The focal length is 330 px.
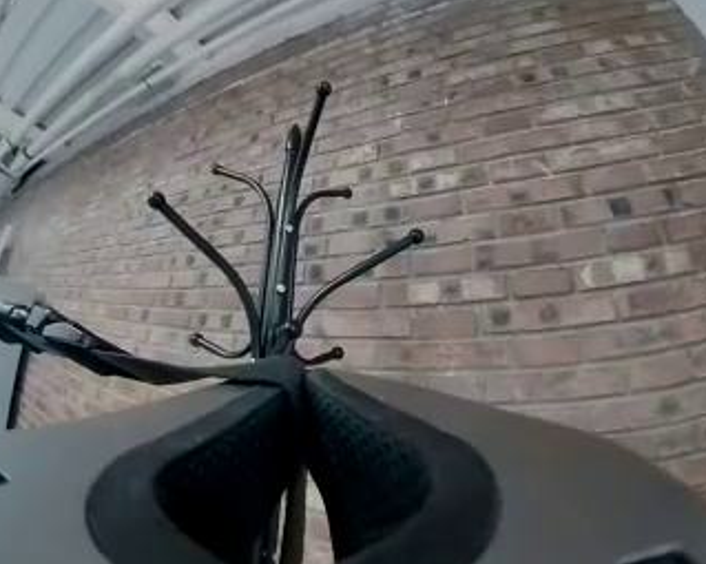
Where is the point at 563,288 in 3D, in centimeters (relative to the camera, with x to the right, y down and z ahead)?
(37.0, 2.4, 56.3)

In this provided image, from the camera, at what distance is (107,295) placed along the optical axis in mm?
1071

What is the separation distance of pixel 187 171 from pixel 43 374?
116.1cm

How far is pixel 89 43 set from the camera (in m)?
1.236

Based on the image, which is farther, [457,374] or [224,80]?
[224,80]

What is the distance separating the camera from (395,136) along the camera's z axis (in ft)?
2.532

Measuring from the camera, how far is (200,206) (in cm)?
98.8

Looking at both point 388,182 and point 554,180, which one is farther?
point 388,182

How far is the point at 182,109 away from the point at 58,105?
3.209ft

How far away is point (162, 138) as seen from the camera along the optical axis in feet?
4.072

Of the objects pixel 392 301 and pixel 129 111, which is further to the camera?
pixel 129 111

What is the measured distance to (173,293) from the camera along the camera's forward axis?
927mm

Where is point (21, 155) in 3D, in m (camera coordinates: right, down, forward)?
(-2.536, -0.839, 1.682)

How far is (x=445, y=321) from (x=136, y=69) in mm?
1584

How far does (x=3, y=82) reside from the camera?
1.366 metres

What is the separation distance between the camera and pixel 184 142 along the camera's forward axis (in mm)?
1145

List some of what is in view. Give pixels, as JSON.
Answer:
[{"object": "coat rack", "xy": [284, 217]}, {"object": "strap", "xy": [85, 346]}]

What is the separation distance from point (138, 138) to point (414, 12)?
1409mm
